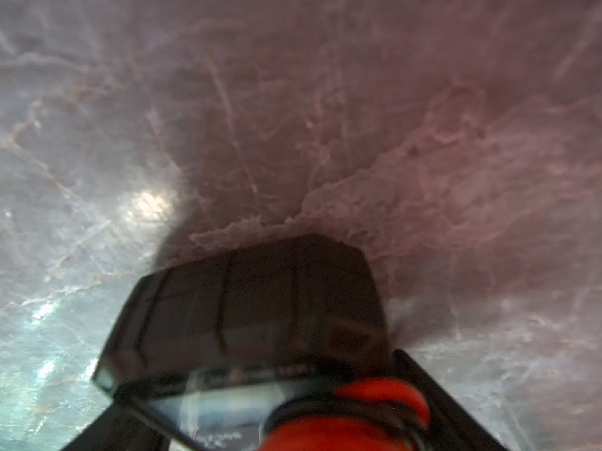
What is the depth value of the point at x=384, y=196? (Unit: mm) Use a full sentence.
The distance between the lens and the point at x=384, y=196 is 62 millimetres.
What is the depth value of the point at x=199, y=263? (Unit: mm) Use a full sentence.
The distance between the lens and the point at x=199, y=263 is 69 millimetres.
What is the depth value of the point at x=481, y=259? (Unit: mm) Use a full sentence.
The distance between the lens and the point at x=481, y=259 is 76 millimetres.
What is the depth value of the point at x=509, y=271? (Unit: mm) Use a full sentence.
The distance between the lens and the point at x=509, y=271 is 79 millimetres.
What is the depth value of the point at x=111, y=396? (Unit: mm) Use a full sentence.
The distance between the lens and the point at x=111, y=396 is 59 millimetres.
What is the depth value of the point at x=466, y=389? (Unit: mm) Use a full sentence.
The distance between the lens and the point at x=466, y=389 is 122 millimetres.
